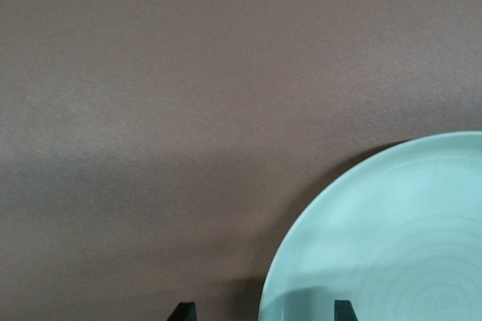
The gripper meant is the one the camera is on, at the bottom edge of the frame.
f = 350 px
**Robot, is the plate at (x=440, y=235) under 4 cm from your finger tips?**
Nope.

